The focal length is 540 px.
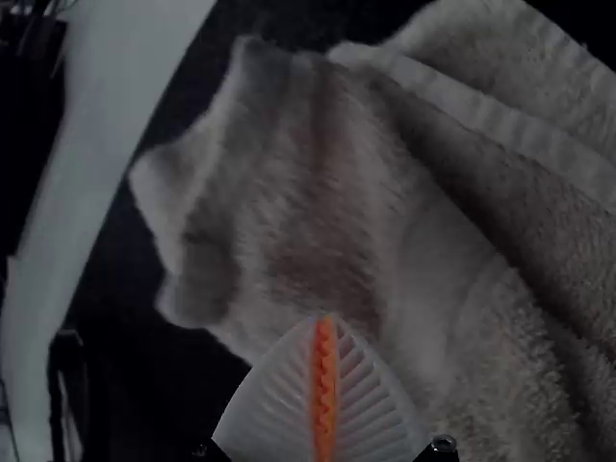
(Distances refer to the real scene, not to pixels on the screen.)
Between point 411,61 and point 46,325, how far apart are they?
477mm

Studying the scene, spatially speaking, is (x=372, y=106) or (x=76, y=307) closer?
(x=372, y=106)

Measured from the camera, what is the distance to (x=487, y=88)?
143mm

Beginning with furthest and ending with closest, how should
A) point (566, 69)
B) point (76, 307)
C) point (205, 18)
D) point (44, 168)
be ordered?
point (44, 168), point (76, 307), point (205, 18), point (566, 69)

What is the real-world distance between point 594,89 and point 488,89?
0.115ft

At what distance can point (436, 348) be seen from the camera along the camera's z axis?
13.3cm

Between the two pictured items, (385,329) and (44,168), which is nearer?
(385,329)

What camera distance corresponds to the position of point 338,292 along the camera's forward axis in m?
0.151

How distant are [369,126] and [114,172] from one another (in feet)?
0.961

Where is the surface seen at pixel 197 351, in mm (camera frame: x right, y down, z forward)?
(-56, 53, 246)

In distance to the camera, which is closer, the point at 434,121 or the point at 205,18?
the point at 434,121

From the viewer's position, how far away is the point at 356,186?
0.482ft

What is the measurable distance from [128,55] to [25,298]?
34.5cm

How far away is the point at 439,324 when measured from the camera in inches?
5.20

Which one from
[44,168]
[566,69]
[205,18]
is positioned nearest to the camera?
[566,69]

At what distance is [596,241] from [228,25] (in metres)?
0.224

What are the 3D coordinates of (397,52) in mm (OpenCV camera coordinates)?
(26, -59, 156)

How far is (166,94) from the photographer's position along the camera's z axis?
31.0 cm

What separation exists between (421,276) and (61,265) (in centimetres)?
42.8

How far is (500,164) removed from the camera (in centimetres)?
13.6

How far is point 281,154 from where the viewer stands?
0.149 m

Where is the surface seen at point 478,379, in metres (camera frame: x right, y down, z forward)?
(0.042, 0.035, 0.125)

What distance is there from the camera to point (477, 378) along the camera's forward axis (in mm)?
126
